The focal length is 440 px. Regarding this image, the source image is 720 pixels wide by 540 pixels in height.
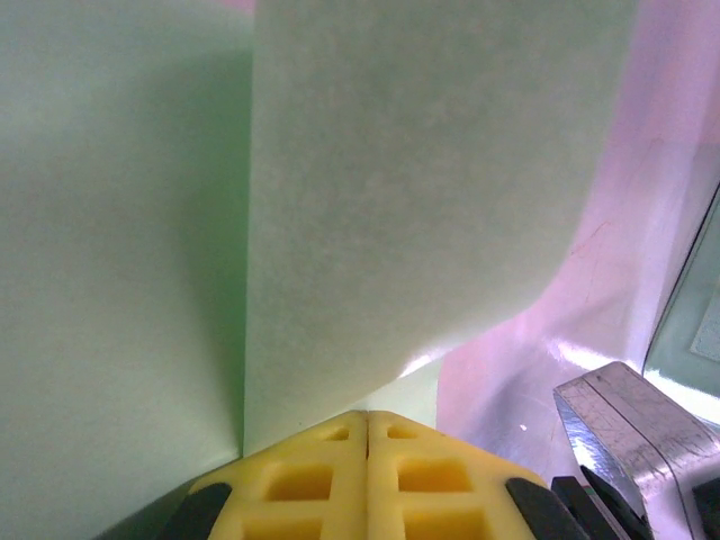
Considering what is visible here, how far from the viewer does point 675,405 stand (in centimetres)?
11.6

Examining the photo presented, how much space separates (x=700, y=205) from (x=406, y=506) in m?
0.422

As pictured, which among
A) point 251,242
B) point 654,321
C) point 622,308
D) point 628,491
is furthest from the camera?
point 654,321

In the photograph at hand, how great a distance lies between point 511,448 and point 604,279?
0.092m

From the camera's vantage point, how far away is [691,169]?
0.945 feet

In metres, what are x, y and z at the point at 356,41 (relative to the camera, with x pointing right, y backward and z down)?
(-0.001, -0.063, -0.033)

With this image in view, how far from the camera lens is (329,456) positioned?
7.2 centimetres

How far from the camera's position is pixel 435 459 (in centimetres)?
7.1

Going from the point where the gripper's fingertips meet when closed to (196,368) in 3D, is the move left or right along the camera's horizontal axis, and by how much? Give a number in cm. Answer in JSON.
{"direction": "left", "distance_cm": 2.4}

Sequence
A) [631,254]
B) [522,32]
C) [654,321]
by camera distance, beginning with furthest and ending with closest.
1. [654,321]
2. [631,254]
3. [522,32]

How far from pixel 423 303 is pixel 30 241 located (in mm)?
69

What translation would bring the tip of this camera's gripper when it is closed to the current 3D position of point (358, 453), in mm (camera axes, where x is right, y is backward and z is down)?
(-2, 22, -5)

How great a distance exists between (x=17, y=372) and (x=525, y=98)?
0.331ft

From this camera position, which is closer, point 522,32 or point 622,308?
point 522,32

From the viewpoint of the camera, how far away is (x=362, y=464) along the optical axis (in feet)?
0.226

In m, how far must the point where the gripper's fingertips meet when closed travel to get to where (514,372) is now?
0.081

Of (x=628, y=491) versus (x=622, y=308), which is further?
(x=622, y=308)

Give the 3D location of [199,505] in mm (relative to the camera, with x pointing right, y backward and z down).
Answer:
(-21, -58, 32)

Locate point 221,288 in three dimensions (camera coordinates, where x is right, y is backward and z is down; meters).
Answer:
(-0.019, -0.060, 0.003)

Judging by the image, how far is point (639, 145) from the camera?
184 millimetres

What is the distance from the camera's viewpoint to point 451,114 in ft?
0.265

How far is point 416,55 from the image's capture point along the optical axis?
71 mm

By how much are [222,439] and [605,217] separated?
171 mm

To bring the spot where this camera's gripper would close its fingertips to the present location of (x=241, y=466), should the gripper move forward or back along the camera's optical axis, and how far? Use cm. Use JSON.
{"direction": "back", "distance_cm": 2.5}

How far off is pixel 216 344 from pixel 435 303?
50 millimetres

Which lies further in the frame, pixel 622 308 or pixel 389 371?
pixel 622 308

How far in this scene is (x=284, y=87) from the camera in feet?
0.196
